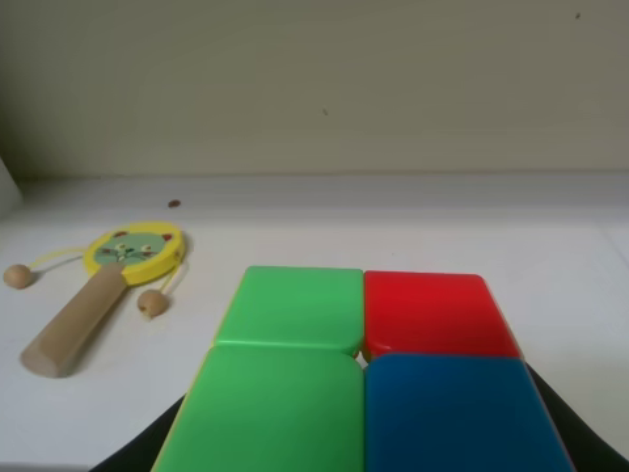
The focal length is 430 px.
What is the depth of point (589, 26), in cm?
24.3
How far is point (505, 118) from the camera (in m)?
0.278
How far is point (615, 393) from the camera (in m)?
0.167
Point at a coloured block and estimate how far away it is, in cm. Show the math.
Pixel: (270, 412)
Opposite edges: (181, 409), (362, 409)
Apparent span = 362 - 181 = 181 px
Real span ≈ 2.6 cm
Depth = focal length × real span / apparent span = 430 × 2.6 / 181 = 6.2 cm
